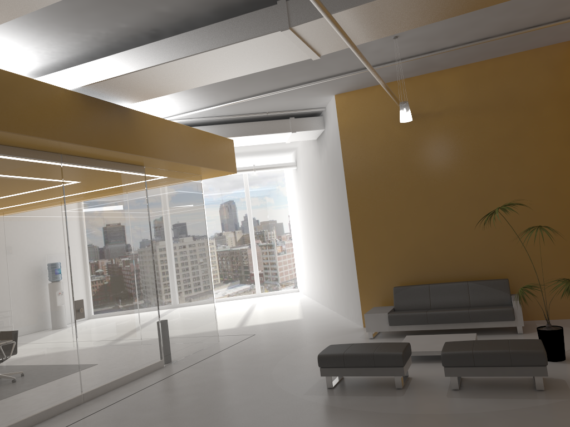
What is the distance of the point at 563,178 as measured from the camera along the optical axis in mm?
8060

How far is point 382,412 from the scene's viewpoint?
4828mm

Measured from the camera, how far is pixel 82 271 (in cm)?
668

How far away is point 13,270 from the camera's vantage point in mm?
5732

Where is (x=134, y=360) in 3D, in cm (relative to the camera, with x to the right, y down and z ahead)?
(-225, 219, 738)

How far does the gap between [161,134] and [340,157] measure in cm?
353

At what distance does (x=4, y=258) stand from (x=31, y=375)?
4.63ft

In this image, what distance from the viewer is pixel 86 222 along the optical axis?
685cm

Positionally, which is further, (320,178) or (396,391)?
(320,178)

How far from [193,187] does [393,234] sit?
3.87 meters

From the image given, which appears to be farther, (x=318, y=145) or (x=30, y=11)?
(x=318, y=145)

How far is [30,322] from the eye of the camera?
5842mm

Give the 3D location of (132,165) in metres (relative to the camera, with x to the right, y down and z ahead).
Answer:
(-2.44, -0.77, 7.90)

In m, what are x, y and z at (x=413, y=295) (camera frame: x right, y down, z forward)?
(2.22, 1.42, 8.55)

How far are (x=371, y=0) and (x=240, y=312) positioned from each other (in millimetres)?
10126

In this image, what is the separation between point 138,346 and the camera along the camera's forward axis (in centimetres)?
750

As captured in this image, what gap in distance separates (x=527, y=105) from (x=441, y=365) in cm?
475

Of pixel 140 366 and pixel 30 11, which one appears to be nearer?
pixel 30 11

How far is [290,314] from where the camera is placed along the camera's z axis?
12.1m

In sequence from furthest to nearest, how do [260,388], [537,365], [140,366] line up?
[140,366] > [260,388] > [537,365]

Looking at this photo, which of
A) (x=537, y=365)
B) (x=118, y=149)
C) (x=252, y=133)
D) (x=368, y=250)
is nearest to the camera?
(x=537, y=365)

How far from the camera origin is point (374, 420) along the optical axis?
4.67 m

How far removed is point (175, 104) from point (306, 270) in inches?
305
